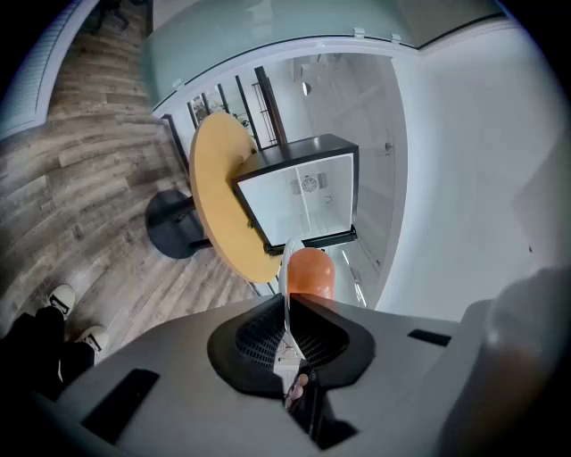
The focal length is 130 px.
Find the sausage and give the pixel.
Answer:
(310, 272)

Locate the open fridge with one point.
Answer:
[303,201]

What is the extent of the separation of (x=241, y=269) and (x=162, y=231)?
793 mm

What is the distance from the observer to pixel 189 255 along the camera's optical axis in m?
0.97

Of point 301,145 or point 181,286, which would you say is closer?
point 301,145

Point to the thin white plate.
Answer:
[283, 269]

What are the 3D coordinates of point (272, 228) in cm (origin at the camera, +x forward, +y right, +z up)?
(74.3, -7.9, -0.6)

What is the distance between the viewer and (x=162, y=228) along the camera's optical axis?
76.7 centimetres

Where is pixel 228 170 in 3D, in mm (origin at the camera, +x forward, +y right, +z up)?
(495, -234, 230)

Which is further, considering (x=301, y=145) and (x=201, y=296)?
(x=201, y=296)

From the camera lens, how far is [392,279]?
1915 millimetres

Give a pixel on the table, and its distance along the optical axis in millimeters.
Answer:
(219,192), 415 millimeters

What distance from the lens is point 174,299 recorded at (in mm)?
729

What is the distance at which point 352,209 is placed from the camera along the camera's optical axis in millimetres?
555

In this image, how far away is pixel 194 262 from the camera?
3.344 ft

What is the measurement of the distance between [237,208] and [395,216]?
185.0cm

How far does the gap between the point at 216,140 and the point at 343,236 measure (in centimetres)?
70.6

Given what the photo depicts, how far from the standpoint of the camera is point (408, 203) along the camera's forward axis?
1.20 m

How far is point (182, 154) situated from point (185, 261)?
3.122 feet

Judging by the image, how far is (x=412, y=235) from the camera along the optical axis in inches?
55.36

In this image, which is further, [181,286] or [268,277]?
[181,286]
